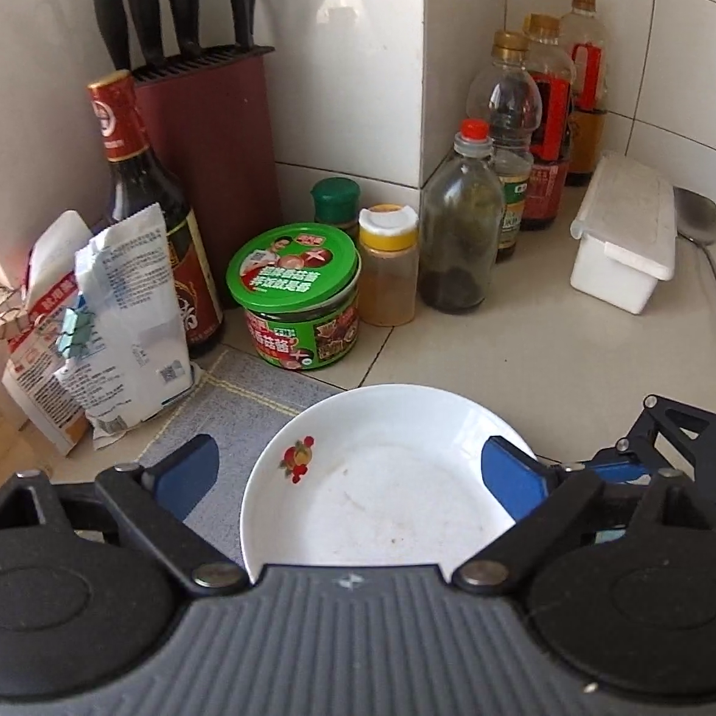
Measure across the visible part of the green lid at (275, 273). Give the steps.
Physical size ≈ 10.0 cm
Edges: (229, 289), (355, 247)
Size in the image = √((355 − 229)² + (289 − 247)²) = 133 px
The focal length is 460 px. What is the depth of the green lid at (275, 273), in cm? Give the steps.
Distance from the camera = focal length × physical size / size in the image = 460 × 10.0 / 133 = 34.6 cm
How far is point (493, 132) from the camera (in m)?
0.368
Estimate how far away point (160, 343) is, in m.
0.310
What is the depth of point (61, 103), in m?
0.275
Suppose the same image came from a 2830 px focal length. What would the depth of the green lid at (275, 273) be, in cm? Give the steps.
Distance from the camera = focal length × physical size / size in the image = 2830 × 10.0 / 133 = 212.8 cm
